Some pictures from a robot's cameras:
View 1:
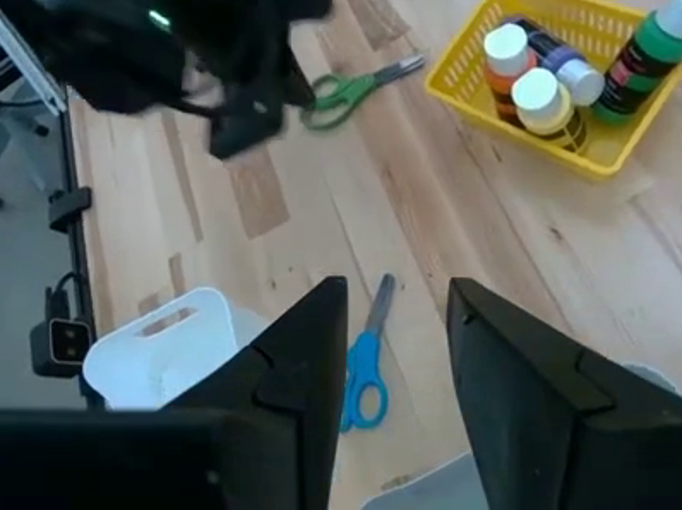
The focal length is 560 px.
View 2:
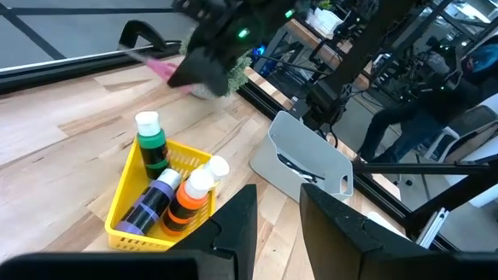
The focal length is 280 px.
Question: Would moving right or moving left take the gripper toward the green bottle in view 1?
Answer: right

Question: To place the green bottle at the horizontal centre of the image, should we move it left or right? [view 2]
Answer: right

